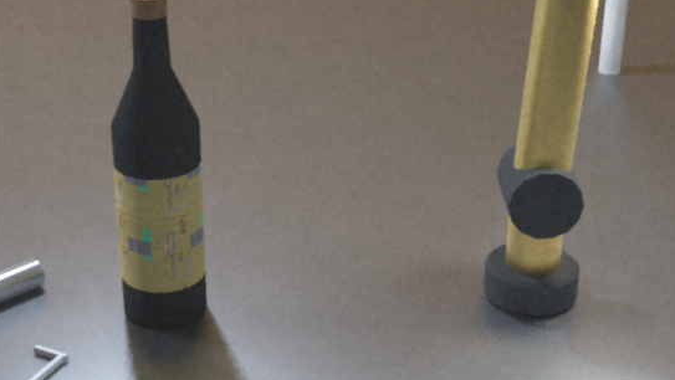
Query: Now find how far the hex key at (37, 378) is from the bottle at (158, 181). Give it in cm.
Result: The bottle at (158, 181) and the hex key at (37, 378) sit about 19.2 centimetres from each other.
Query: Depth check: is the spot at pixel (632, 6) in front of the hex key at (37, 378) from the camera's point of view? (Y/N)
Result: N
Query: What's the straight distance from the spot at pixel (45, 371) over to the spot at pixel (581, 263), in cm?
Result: The 3D distance between the spot at pixel (45, 371) and the spot at pixel (581, 263) comes to 52.3 centimetres.
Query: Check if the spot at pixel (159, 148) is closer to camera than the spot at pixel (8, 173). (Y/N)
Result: Y
